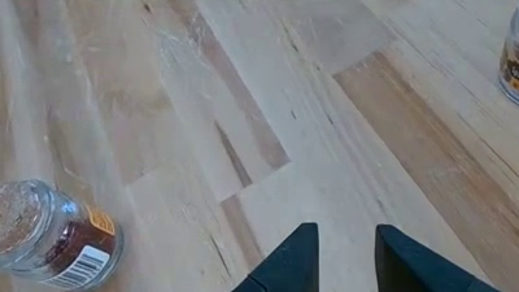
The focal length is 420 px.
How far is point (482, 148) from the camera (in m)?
0.199
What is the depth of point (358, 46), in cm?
24.3
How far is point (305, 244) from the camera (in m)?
0.091
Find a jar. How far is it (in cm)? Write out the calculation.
Location: (39, 236)
Endpoints: (27, 279), (58, 192)
Size in pixels = √((58 − 27)² + (279 − 192)²) = 92 px
Actual size ≈ 4.0 cm
Distance from the camera = focal length × actual size ÷ size in pixels = 420 × 4.0 ÷ 92 = 18.3 cm
